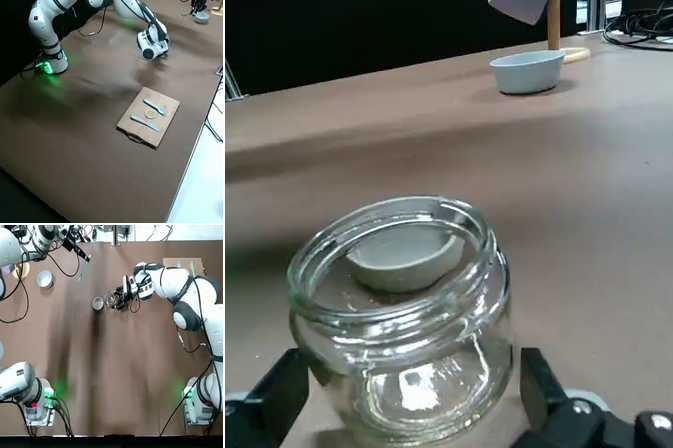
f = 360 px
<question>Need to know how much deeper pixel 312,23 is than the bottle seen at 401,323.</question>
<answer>approximately 90.3 centimetres</answer>
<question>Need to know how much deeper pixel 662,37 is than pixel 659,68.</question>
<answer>approximately 20.9 centimetres</answer>
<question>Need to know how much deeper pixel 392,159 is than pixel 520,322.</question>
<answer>approximately 23.2 centimetres</answer>
